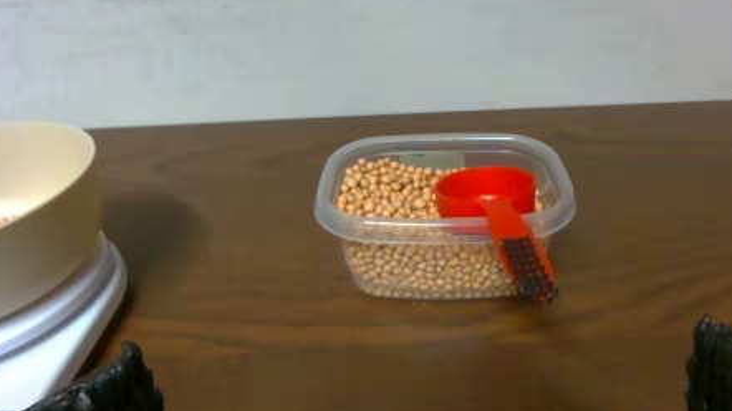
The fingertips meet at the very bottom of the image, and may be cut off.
What lateral offset separates the container at (418, 259) from the gripper's fingertips? Reply in plain English. -> Around 0.5 centimetres right.
Would you need to slide right to line up with the bowl at (5, 169)? Return a boolean. -> false
Please tell me the depth of the bowl at (5, 169) as seen from the camera. Reply in plain English. -> About 37.3 centimetres.
Robot self-check: advance 50 centimetres in gripper direction; still short of the container at (418, 259)? Return a boolean. -> false
